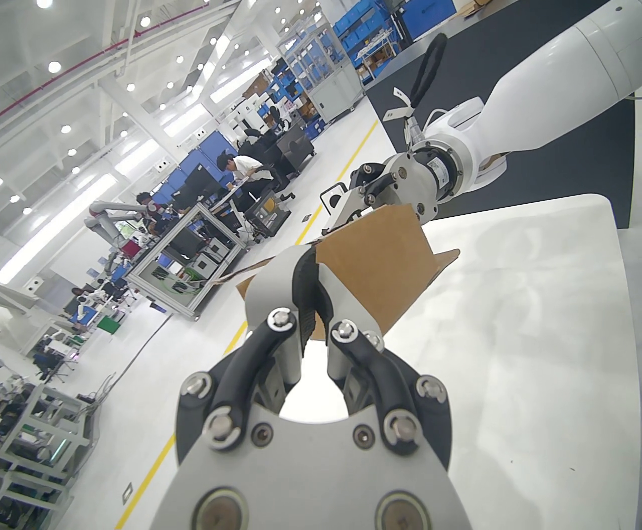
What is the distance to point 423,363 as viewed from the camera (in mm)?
360

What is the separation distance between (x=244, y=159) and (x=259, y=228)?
0.925 meters

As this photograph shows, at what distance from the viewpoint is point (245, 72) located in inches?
278.81

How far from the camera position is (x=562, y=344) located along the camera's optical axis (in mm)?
265

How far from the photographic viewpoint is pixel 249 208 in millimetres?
2981

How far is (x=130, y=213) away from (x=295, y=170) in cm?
253.2

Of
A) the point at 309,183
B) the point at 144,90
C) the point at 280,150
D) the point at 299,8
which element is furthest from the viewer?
the point at 299,8

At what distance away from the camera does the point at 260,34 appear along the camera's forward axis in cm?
681.8

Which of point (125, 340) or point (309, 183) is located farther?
point (125, 340)

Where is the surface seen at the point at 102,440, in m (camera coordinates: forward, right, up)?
(2.418, -2.319, -1.908)

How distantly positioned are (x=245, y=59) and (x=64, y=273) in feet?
26.377

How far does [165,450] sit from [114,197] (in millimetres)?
7651

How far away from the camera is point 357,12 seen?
14.914 feet

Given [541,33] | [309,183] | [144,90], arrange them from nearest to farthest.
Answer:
[541,33] < [309,183] < [144,90]

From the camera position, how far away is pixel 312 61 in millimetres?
4723

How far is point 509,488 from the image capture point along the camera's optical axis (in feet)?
0.713

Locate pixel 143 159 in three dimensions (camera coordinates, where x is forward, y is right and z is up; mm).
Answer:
(6952, -5101, 3231)

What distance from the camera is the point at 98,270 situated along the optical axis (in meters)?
6.477

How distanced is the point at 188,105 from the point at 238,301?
7.684 metres

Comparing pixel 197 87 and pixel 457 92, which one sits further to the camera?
pixel 197 87

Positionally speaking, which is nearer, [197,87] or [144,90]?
[144,90]

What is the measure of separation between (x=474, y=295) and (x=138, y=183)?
29.348 feet

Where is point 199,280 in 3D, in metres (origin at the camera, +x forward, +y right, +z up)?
(2.893, -1.378, -0.164)
